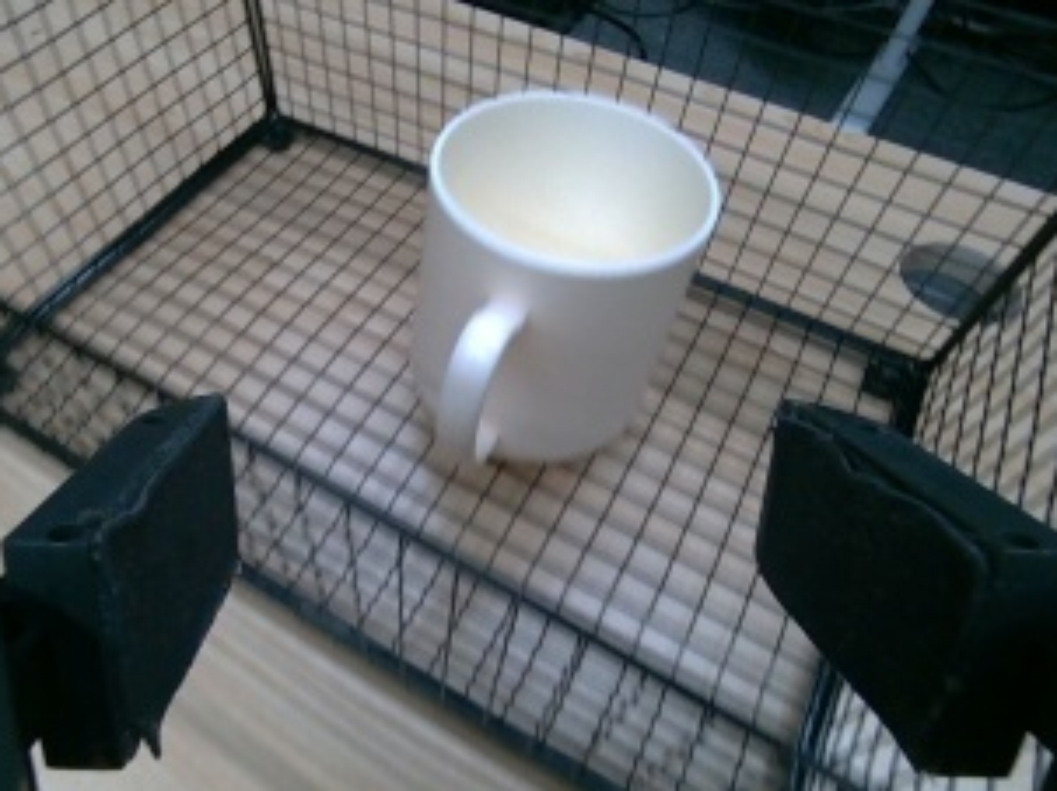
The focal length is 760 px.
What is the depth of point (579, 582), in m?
0.25
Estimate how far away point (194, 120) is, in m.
0.39
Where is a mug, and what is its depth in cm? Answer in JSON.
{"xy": [565, 278], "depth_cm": 18.9}
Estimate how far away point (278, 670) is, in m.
0.24
